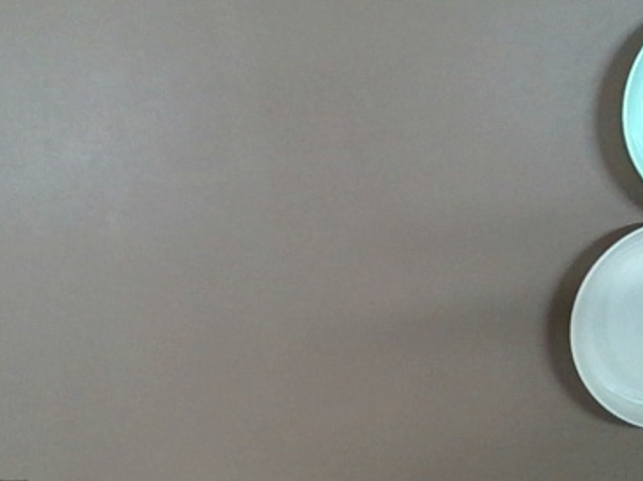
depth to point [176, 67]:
61 cm
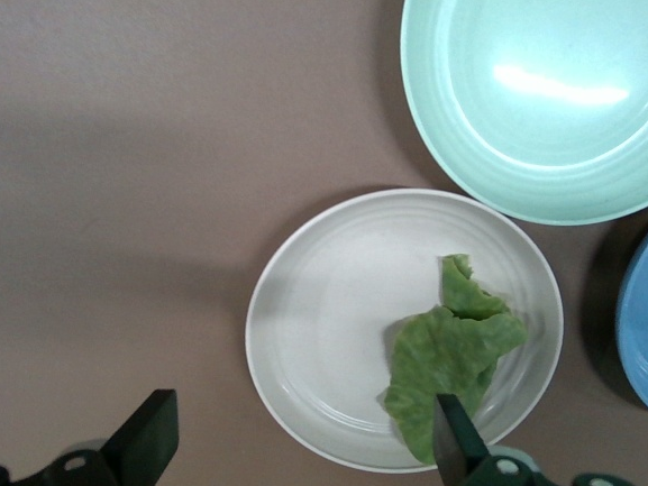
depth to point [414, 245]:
28 cm
